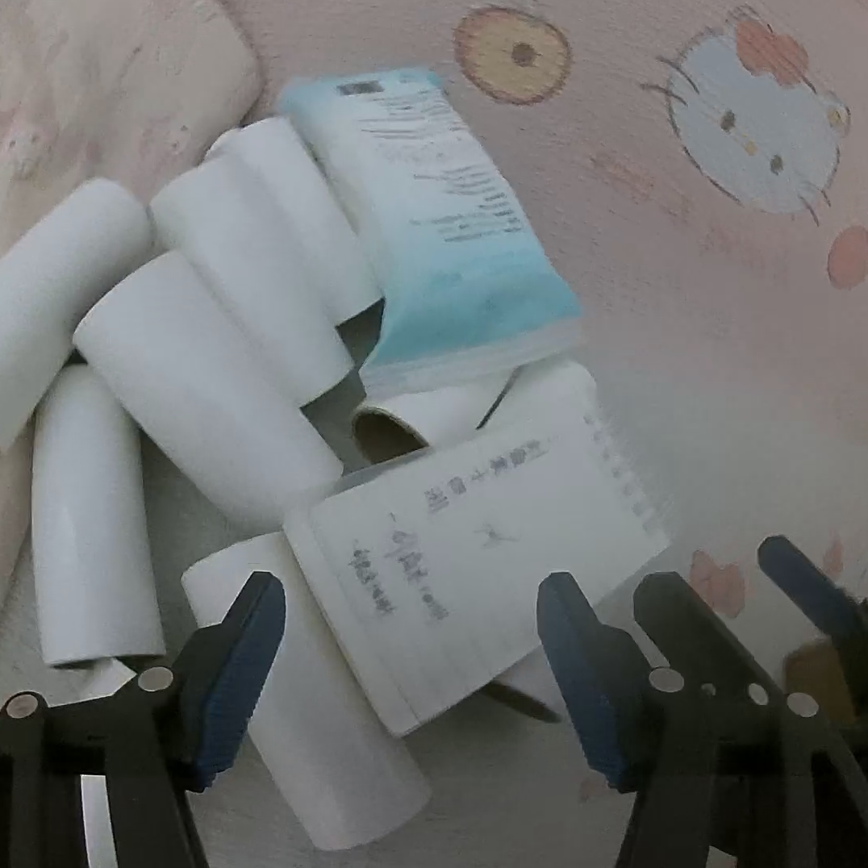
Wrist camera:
To bring the light blue packet located at (475, 298) toward the white cardboard tube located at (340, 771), should the gripper drag it rightward in the image?
(A) yes
(B) no
(B)

Tap the white cardboard tube on its side farthest from the light blue packet located at (475, 298). Does it scoot left or right as the camera sees it?
(A) left
(B) right
(B)

